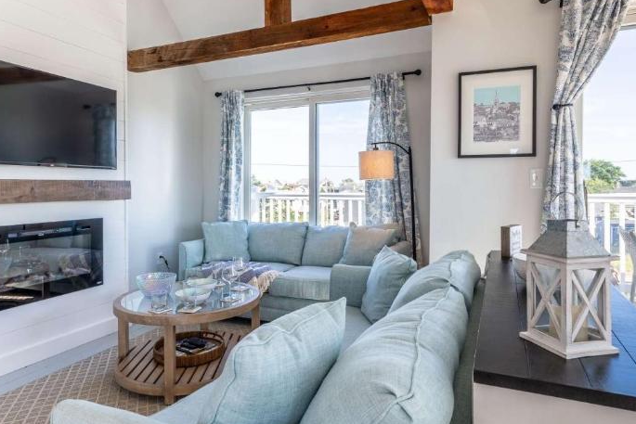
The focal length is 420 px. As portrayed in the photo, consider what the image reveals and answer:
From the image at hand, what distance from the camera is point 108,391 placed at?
2.46 meters

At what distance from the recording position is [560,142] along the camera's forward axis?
2.69 metres

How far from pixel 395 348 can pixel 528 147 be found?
7.78 feet

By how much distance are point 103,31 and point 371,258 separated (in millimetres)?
2891

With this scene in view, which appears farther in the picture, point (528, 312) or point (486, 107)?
point (486, 107)

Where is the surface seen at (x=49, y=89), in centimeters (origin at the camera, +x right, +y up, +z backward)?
(-186, 85, -281)

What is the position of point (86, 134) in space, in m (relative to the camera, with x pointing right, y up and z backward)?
(-1.76, 0.60, -3.12)

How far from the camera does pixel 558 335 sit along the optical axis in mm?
959

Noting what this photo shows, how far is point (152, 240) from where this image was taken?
4.50m

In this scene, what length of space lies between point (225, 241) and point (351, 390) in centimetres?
369

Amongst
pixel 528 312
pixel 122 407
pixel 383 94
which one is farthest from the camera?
pixel 383 94

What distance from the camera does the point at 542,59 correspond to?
2.74 meters

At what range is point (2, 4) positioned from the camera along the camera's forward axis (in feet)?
8.48

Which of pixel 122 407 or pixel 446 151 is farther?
pixel 446 151

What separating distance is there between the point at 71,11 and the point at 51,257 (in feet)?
6.00

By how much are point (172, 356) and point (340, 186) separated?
9.45 feet

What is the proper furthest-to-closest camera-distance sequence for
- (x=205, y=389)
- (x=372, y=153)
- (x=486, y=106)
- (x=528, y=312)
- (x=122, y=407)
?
(x=372, y=153)
(x=486, y=106)
(x=122, y=407)
(x=205, y=389)
(x=528, y=312)

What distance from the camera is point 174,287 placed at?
2634 millimetres

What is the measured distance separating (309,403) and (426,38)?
385 cm

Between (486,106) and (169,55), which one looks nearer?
(486,106)

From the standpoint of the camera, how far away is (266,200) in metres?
5.12

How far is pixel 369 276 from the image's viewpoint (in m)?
2.69

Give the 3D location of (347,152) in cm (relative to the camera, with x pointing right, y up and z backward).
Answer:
(32, 67, -467)
